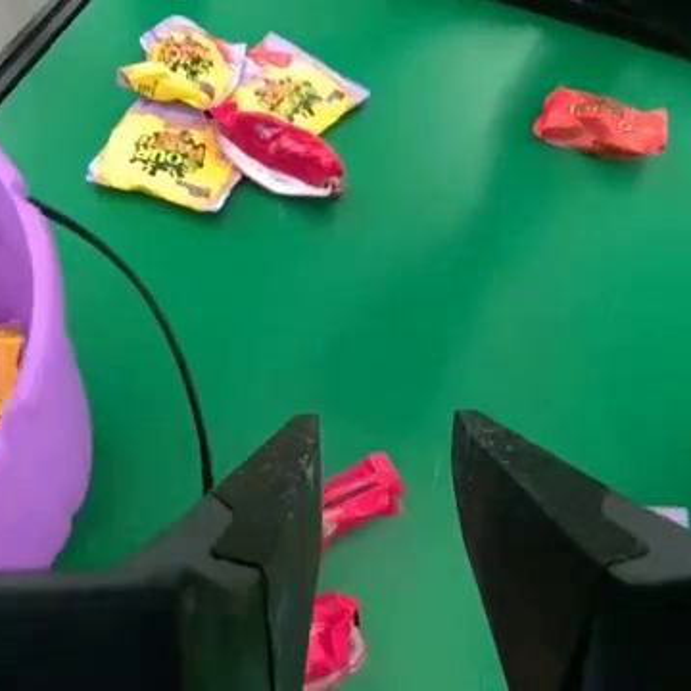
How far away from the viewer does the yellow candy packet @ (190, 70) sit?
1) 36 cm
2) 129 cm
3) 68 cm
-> 1
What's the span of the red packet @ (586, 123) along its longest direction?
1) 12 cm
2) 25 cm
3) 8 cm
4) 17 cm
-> 3
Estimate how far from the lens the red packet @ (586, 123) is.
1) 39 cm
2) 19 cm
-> 1
